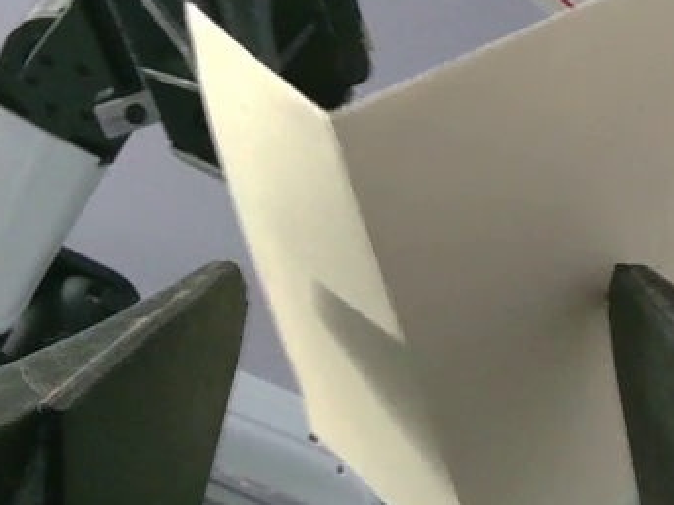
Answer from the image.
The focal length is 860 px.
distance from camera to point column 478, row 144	11.9 centimeters
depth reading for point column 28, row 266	45.2 centimeters
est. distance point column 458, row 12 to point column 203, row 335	69.7 centimeters
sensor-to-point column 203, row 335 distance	13.4 centimeters
